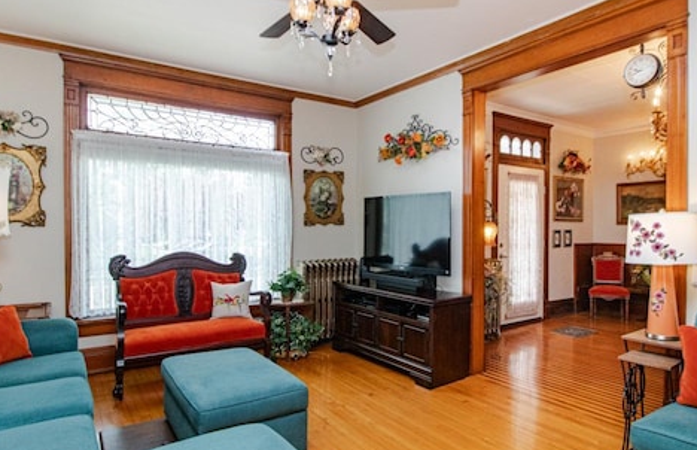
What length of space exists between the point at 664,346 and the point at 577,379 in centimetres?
165

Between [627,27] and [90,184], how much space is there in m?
4.48

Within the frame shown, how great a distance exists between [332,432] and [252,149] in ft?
10.4

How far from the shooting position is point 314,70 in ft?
15.5

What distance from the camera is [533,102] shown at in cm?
584

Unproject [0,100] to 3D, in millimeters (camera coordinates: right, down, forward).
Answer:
(-2902, -1026, 4002)

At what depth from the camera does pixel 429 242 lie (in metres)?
4.36

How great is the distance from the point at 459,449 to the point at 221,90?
4.14 meters

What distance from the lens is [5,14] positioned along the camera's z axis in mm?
3652

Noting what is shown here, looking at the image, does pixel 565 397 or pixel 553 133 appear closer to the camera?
pixel 565 397

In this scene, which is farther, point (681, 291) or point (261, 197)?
point (261, 197)

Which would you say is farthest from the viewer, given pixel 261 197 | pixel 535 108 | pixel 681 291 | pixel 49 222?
pixel 535 108

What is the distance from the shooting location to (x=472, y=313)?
4185mm

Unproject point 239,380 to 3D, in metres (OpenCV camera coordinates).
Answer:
(-0.63, 0.90, 2.59)

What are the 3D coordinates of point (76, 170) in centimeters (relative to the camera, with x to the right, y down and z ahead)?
(-241, -47, 419)

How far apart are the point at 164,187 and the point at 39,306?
4.92 ft

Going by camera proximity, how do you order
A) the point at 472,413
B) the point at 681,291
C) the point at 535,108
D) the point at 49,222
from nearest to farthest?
the point at 681,291 → the point at 472,413 → the point at 49,222 → the point at 535,108

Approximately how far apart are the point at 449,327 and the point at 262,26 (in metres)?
2.93

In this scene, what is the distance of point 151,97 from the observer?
470 cm

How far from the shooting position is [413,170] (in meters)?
4.94

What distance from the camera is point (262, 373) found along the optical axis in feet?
8.93

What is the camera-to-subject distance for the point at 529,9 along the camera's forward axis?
336 centimetres

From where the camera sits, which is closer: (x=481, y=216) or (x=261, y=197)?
(x=481, y=216)
